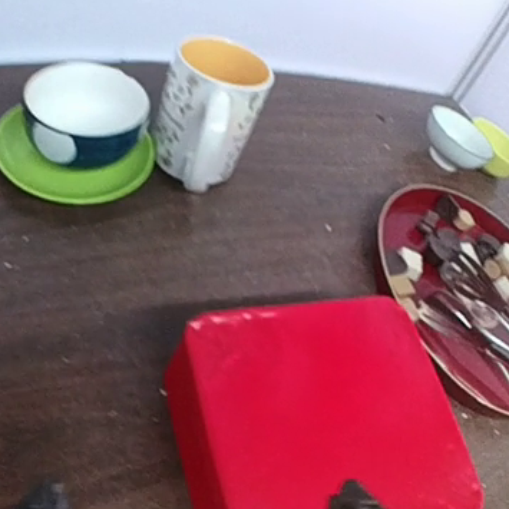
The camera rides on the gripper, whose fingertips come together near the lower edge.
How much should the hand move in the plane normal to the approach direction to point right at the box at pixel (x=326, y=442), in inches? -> right: 3.0 and down: 4.8
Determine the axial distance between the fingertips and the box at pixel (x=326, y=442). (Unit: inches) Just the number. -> 5.2
